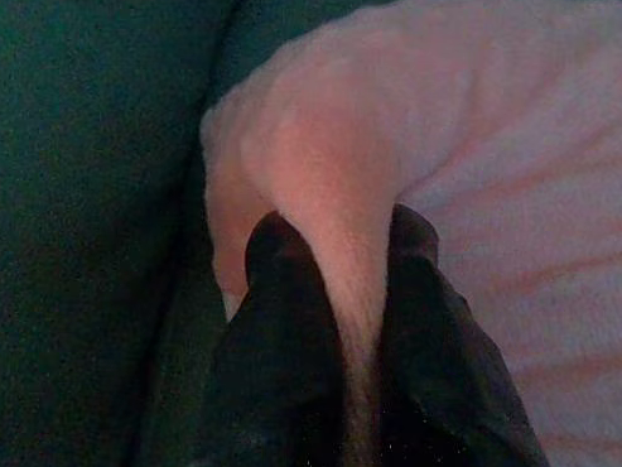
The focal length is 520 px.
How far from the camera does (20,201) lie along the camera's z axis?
0.437 ft

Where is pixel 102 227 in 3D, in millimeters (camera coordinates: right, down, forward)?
(-65, -2, 159)

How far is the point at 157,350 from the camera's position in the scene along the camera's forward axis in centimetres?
18.7

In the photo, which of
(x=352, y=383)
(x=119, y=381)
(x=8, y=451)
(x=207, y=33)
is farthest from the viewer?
(x=207, y=33)

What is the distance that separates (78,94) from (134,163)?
30 mm

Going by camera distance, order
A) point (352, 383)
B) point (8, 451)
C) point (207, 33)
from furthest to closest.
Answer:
point (207, 33)
point (8, 451)
point (352, 383)

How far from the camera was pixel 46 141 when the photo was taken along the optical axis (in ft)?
0.47

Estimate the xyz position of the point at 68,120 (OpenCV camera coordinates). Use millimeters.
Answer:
(-74, -34, 153)

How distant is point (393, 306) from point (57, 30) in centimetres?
15.1

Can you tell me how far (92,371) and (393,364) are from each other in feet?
0.40

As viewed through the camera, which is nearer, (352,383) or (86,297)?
(352,383)

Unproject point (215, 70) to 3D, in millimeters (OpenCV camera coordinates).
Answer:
(-53, -90, 276)

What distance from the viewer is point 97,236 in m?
0.16

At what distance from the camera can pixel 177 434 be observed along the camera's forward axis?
6.79 inches

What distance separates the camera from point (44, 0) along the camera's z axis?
16.0 centimetres

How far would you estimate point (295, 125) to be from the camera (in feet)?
0.29

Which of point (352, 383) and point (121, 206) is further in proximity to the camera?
point (121, 206)

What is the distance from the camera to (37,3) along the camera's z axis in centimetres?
15.7

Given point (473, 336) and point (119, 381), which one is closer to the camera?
point (473, 336)

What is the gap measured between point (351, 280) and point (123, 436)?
13.4 centimetres

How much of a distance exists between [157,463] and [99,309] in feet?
0.18

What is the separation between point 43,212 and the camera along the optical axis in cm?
13.8

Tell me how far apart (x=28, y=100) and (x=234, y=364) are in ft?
0.40
